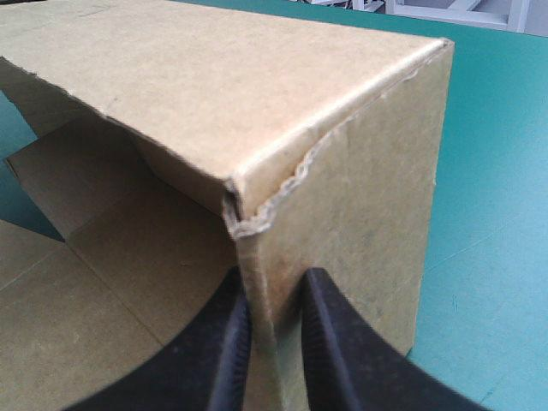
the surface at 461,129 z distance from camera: 0.39 m
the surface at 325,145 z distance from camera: 0.10 m
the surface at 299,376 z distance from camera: 0.13 m
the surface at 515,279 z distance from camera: 0.27 m
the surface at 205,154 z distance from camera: 0.09 m
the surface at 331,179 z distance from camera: 0.11 m
